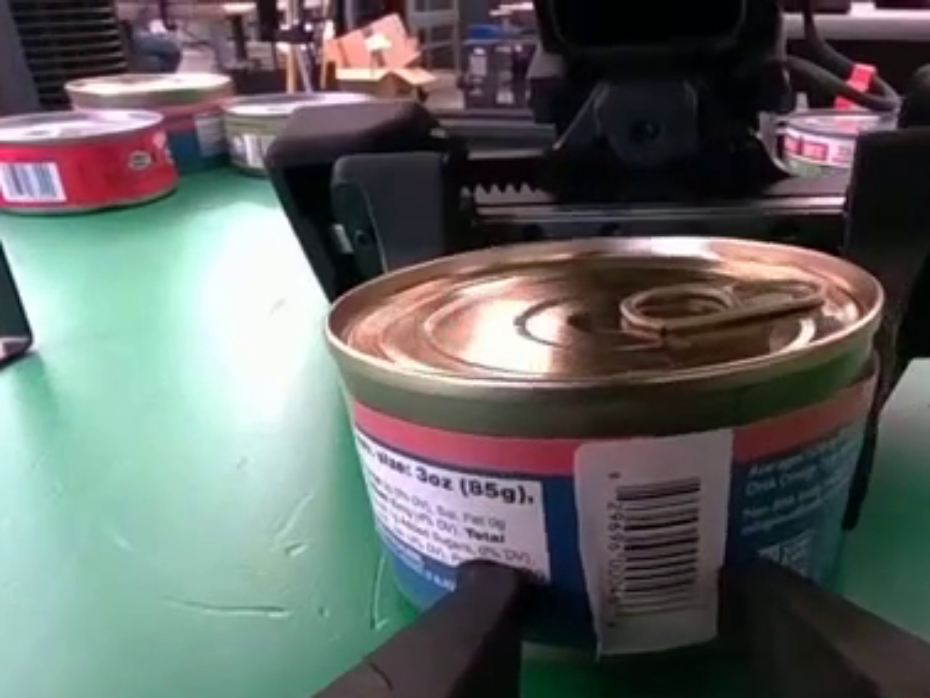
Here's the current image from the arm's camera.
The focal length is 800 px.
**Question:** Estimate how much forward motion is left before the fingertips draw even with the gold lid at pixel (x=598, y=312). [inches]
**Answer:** 1.2 inches

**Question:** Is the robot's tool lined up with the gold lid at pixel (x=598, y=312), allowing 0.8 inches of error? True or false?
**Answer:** false

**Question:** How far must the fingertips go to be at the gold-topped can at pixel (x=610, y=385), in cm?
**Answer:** 3.2 centimeters

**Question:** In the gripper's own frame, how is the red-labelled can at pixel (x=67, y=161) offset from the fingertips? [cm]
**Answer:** left by 26.5 centimeters / up by 5.7 centimeters / forward by 33.7 centimeters

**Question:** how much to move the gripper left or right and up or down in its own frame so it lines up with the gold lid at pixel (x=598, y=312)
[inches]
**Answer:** left by 0.2 inches / up by 1.3 inches

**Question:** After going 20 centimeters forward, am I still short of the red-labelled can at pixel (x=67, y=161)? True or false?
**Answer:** true

